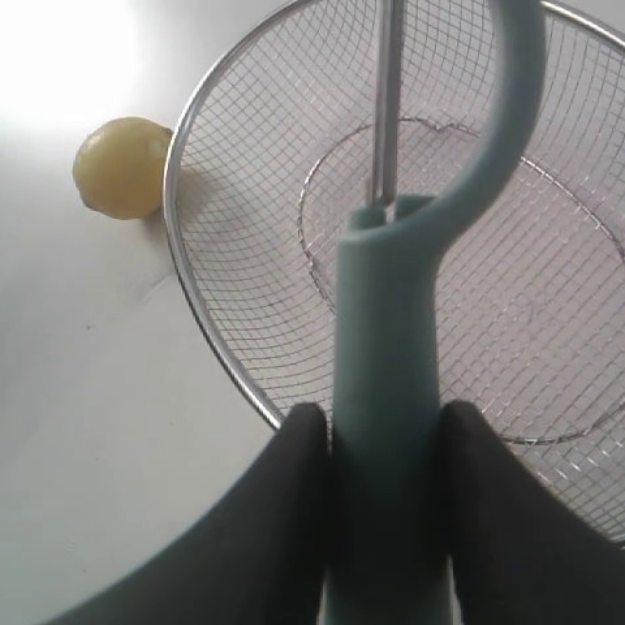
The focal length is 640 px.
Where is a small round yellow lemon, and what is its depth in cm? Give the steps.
Location: (121, 167)
Opposite edges: (112, 216), (127, 117)
Apparent size = √((127 − 112)² + (216 − 117)²) = 100 px
Actual size ≈ 6.2 cm
Distance = focal length × actual size / apparent size = 640 × 6.2 / 100 = 39.7 cm
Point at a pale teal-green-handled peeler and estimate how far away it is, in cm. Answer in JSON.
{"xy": [389, 298], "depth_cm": 10.8}
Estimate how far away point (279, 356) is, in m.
0.349
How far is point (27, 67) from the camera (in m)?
0.548
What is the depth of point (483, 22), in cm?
33.5
